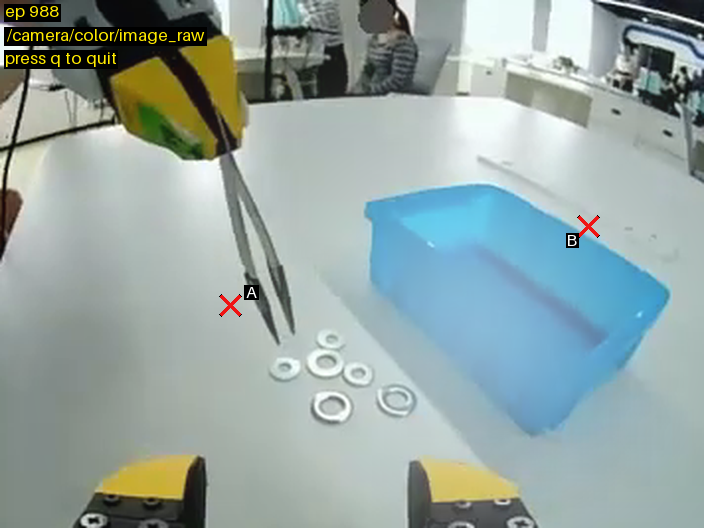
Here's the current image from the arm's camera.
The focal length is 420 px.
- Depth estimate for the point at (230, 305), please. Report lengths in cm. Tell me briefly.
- Looks like 24.4 centimeters.
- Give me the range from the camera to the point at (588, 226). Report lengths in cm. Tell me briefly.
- About 38.7 centimeters.
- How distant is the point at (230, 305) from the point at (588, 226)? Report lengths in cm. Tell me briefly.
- ~35.8 centimeters
